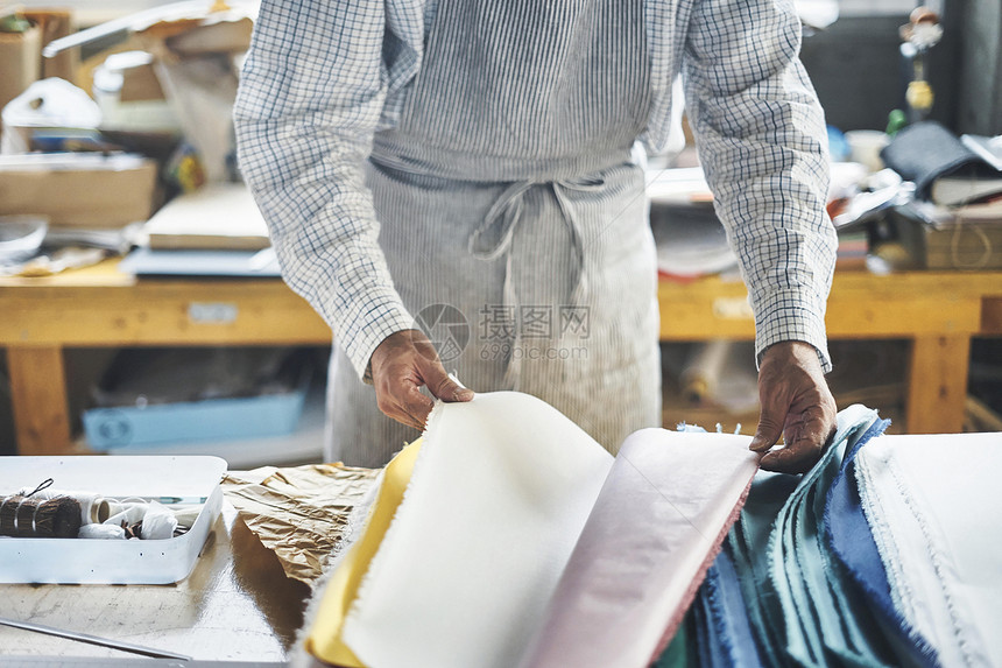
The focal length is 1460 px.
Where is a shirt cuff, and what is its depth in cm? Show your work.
Pixel: (372, 330)
Endpoints: (350, 359), (397, 297)
Apparent size = sqrt((397 - 350)**2 + (359 - 297)**2) = 78 px
Physical size ~ 10.5 cm
Depth = focal length * physical size / apparent size = 1460 * 10.5 / 78 = 196.5 cm
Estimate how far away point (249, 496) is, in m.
1.882
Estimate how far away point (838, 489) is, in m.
1.707
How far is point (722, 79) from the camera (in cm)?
210.4
